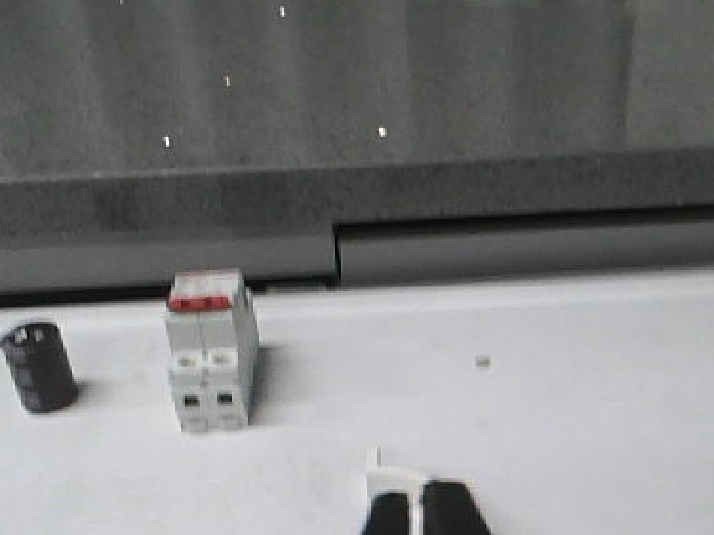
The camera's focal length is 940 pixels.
Is the spot at pixel (423, 212) more in the foreground than the spot at pixel (178, 501)?
(A) No
(B) Yes
=> A
I'd like the distance from the camera to the spot at pixel (522, 67).
(A) 15.1 inches
(B) 26.9 inches
(C) 4.8 inches
(D) 8.5 inches
=> B
Is the spot at pixel (198, 204) nearer to the camera than the spot at pixel (661, 475), or the other way round?
(A) the spot at pixel (198, 204)
(B) the spot at pixel (661, 475)
=> B
